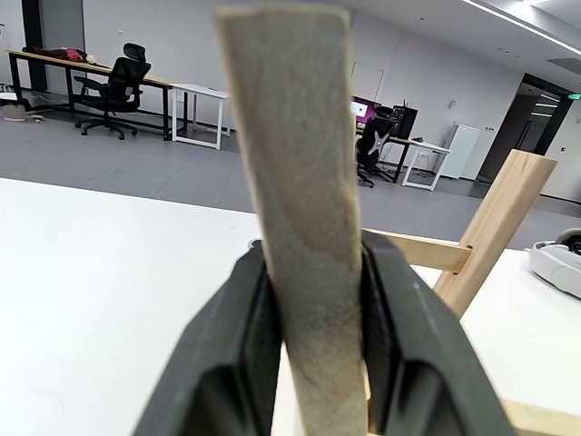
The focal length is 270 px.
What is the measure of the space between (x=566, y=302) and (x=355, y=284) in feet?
2.293

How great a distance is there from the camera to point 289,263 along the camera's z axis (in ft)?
0.220

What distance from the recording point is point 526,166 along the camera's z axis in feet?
0.644

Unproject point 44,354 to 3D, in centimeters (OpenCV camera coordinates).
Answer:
(-20.8, 9.8, 21.8)

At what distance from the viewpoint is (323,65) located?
0.057 metres

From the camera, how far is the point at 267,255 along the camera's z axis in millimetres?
67

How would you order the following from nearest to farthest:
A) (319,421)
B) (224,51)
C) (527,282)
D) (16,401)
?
(224,51)
(319,421)
(16,401)
(527,282)

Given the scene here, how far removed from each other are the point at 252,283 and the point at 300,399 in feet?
0.143

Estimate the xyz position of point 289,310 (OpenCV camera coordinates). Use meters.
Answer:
(-0.004, 0.020, 0.071)

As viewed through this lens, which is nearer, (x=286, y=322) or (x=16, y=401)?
(x=286, y=322)

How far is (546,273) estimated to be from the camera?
58.3 centimetres

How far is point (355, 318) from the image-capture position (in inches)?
2.83

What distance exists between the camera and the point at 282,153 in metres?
0.061

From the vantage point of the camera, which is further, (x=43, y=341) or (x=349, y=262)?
(x=43, y=341)

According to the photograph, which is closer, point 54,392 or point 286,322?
point 286,322

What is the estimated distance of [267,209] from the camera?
64 mm

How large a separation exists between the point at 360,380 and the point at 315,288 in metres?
0.033

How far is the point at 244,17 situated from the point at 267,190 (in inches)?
1.33

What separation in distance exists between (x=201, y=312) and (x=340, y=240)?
3.5 cm

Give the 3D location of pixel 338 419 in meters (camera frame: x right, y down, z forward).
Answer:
(0.011, 0.059, 0.087)

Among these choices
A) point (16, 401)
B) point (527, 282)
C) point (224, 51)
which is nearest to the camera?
point (224, 51)

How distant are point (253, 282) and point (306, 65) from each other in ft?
0.161

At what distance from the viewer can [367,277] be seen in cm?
6.8
